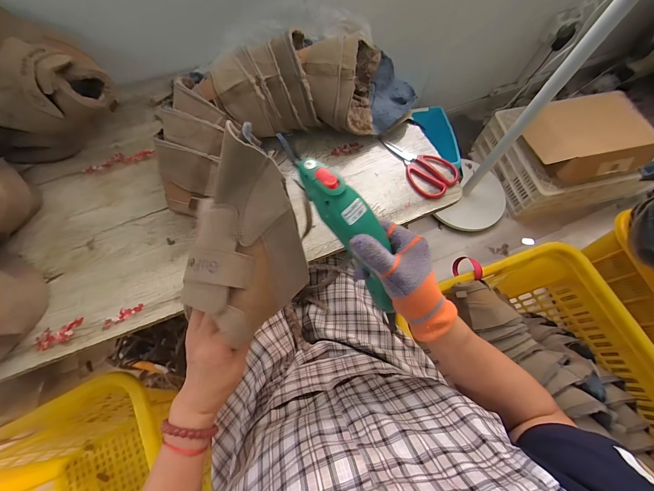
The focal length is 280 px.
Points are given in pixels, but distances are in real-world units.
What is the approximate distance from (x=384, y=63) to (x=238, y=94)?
34.8 centimetres

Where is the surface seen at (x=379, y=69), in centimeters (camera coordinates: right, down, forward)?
(12.1, -40.3, 64.9)

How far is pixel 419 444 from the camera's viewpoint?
0.805 ft

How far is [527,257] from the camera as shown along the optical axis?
665mm

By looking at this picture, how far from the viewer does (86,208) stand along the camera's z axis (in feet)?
1.875

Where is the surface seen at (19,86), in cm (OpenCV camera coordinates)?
(-53.3, -27.6, 49.1)

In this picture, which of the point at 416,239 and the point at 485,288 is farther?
the point at 485,288

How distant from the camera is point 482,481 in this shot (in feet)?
0.687

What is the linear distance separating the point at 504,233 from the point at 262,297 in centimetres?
120.1

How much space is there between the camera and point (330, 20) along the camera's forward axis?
2.247 feet

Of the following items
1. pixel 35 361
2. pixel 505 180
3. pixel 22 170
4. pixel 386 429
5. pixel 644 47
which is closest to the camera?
pixel 386 429

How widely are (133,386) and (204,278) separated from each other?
0.454 m

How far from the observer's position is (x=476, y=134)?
136.9 centimetres

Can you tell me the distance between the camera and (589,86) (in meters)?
1.621

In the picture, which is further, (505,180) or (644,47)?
(644,47)

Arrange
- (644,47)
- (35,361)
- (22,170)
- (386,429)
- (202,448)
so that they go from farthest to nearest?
1. (644,47)
2. (22,170)
3. (35,361)
4. (202,448)
5. (386,429)

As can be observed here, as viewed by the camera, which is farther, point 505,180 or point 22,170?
point 505,180

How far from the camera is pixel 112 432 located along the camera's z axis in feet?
2.848

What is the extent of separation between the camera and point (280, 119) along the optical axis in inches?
22.28

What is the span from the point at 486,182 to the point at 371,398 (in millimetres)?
1081

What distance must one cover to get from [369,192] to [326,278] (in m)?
0.201

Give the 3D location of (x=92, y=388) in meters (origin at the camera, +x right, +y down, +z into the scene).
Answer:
(-0.458, 0.278, 0.553)

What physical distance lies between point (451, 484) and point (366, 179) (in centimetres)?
51.0
